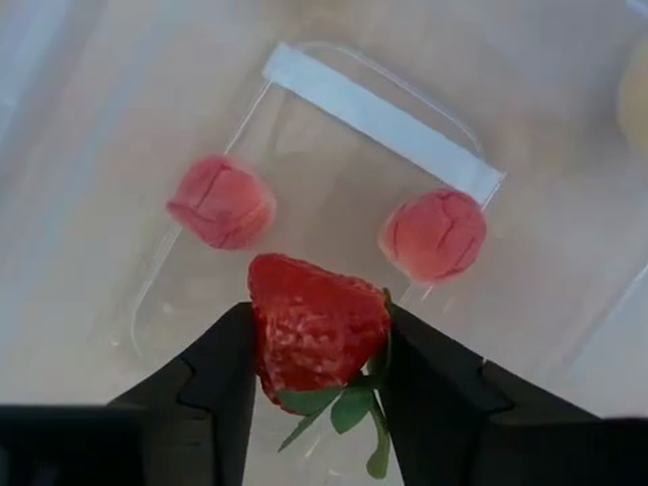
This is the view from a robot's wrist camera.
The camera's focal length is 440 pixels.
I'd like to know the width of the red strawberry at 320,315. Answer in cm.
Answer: Somewhere near 2.7 cm.
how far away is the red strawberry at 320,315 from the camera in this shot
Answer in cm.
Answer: Depth: 8.7 cm.
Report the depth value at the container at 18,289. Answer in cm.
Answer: 14.8 cm or so.
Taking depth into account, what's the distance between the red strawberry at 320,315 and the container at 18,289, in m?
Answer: Best guess: 0.113 m.
